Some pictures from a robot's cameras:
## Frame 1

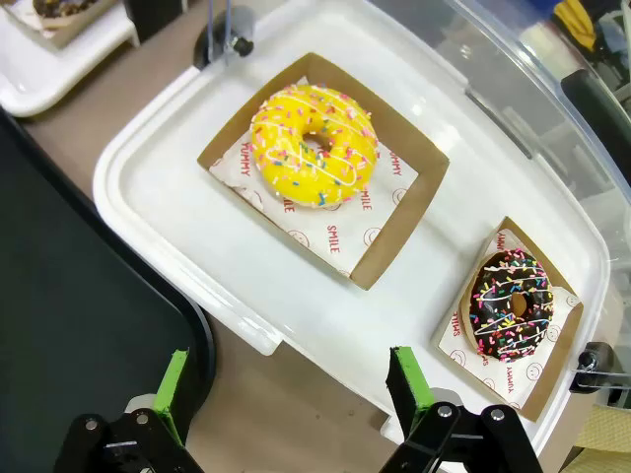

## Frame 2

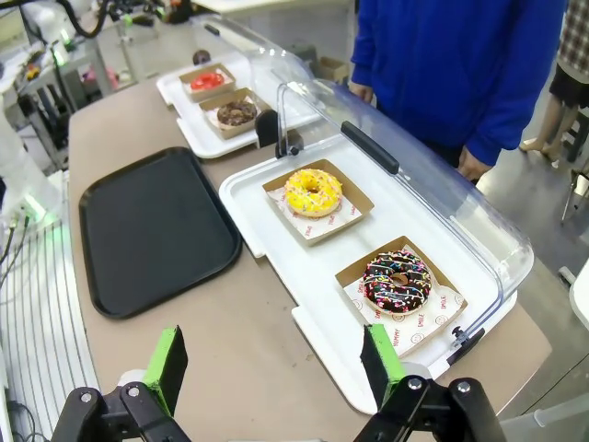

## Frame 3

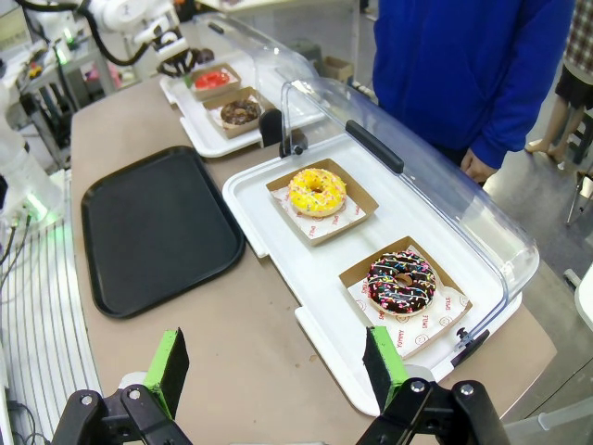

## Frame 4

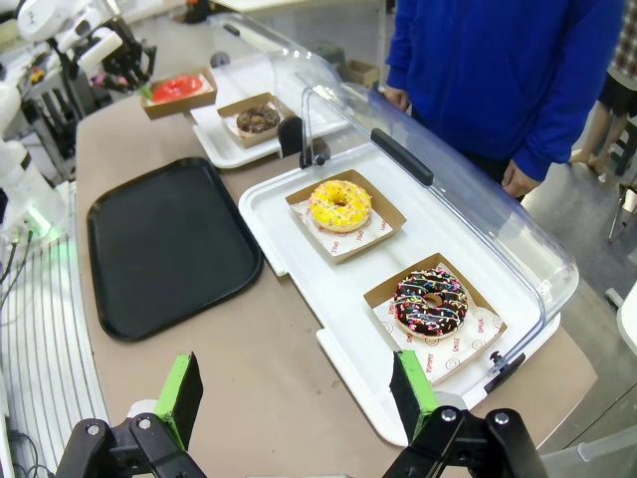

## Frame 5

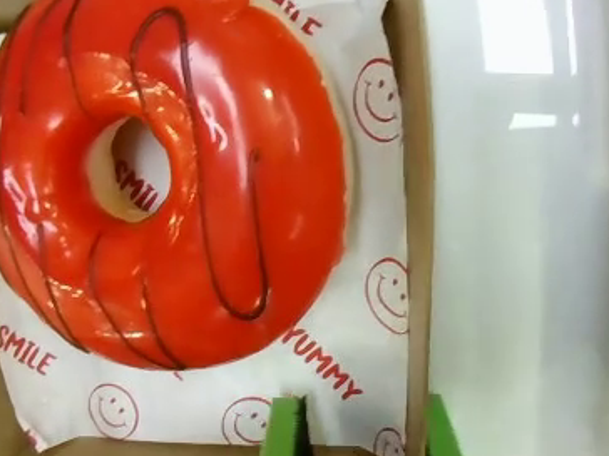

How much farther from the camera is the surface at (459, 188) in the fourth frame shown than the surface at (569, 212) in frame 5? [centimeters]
24.5 cm

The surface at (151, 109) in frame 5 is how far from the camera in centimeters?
11.3 cm

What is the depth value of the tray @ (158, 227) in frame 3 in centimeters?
55.1 cm

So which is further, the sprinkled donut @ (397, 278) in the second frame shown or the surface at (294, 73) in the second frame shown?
the surface at (294, 73) in the second frame shown

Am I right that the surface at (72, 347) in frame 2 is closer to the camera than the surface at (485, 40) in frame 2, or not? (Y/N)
N

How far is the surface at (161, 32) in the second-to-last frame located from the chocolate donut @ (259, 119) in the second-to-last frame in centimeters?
149.8 cm

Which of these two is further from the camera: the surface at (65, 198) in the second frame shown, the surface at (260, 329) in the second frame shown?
the surface at (65, 198) in the second frame shown

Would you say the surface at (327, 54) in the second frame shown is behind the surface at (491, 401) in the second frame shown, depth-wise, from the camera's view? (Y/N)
Y

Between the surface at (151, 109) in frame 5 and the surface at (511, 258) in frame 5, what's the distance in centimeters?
8.6 cm

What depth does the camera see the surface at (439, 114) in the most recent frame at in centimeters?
13.4 cm

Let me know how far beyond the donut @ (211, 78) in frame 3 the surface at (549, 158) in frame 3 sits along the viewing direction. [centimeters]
106.6 cm

